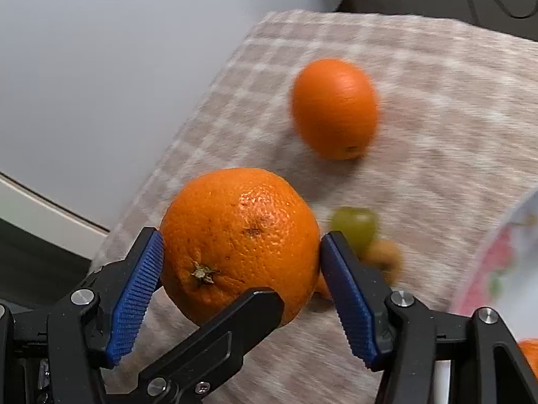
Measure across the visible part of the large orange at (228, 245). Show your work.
True size: about 6.0 cm
Opposite edges: (164, 246), (318, 245)
Size in pixels = sqrt((318 - 164)^2 + (246 - 245)^2) = 154 px
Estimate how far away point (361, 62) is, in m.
0.261
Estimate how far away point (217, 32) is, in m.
0.384
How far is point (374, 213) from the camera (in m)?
0.193
